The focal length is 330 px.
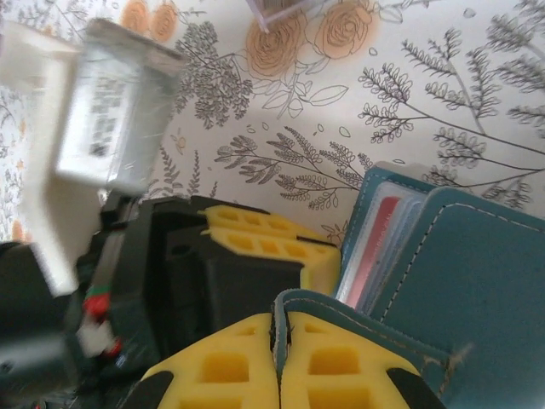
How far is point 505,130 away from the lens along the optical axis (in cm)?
11.9

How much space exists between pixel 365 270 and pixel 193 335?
69mm

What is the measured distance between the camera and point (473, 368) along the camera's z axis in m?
0.107

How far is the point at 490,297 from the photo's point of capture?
10.1cm

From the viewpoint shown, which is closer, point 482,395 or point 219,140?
point 482,395

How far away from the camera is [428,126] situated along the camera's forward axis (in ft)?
0.440

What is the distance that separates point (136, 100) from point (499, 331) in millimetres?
125

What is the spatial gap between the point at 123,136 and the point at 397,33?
0.121 m

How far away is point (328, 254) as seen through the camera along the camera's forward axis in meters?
0.139

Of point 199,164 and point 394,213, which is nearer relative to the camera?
point 394,213

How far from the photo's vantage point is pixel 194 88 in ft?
0.717

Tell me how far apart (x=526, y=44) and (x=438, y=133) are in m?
0.039

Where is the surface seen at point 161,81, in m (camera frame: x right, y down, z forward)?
(-0.029, -0.031, 0.084)

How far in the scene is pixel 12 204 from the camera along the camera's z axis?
0.436 m

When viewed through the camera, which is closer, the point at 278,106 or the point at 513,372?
the point at 513,372

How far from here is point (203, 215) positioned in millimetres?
136

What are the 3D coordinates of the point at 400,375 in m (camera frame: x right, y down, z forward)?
(0.023, 0.031, 0.060)

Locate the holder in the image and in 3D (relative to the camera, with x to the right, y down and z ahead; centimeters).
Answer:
(484, 273), at (6.4, 2.1, 10.1)
